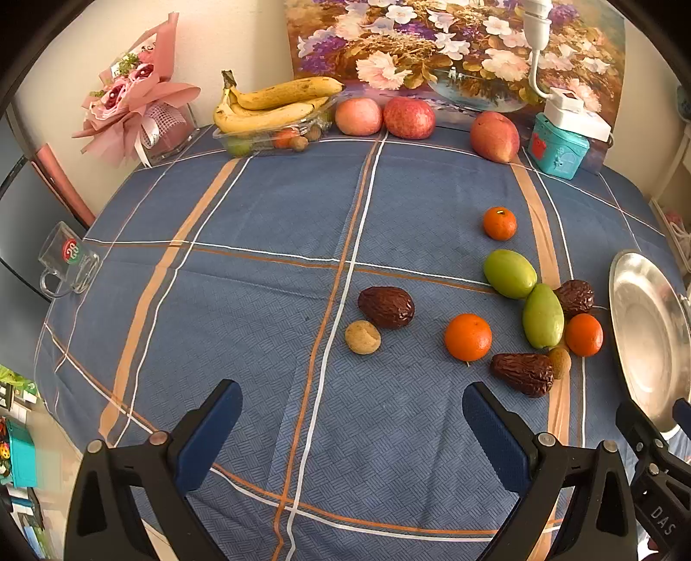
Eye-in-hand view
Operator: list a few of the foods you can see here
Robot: bananas, small oranges, dark wrinkled dates, green oval fruits
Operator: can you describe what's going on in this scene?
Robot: a table with a blue cloth with orange and white stripes has fruit and other small items spread over it, with robot gripper fingers reaching in from the bottom. at the back there are bananas, a wrapped bouquet and a floral picture. a metal dish sits at the right edge and a glass mug at the left.
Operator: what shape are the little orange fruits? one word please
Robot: round
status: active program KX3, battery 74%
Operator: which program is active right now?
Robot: the active program is KX3.
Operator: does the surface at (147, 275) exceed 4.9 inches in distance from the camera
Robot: Yes
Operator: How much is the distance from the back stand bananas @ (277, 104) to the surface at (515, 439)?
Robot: approx 18.4 inches
